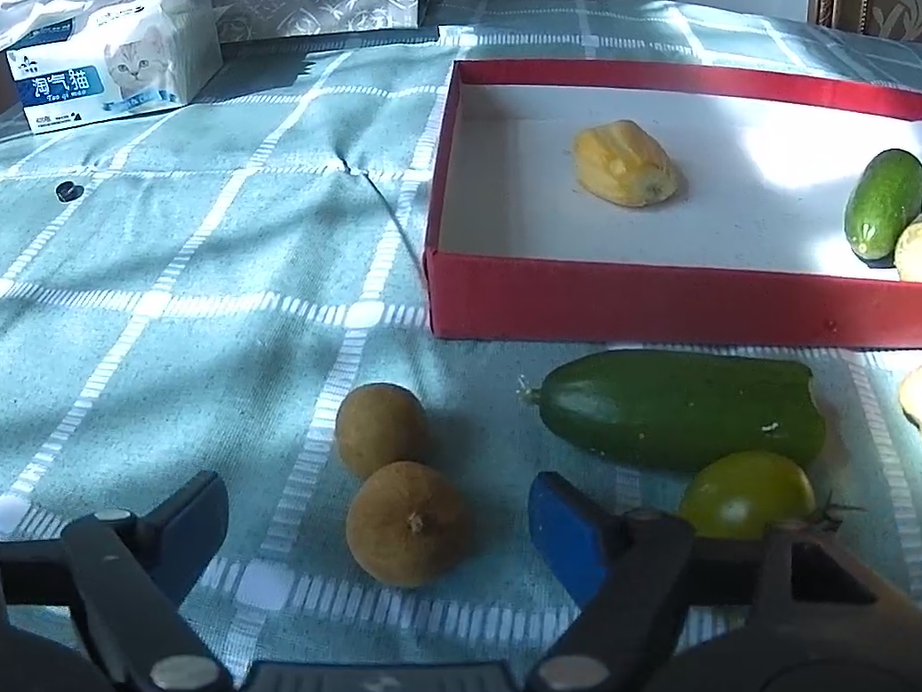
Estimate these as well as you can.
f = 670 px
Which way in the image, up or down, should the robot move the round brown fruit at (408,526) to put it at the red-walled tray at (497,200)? up
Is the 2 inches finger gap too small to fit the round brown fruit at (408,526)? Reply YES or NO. NO
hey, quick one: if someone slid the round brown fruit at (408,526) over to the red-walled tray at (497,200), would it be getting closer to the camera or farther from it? farther
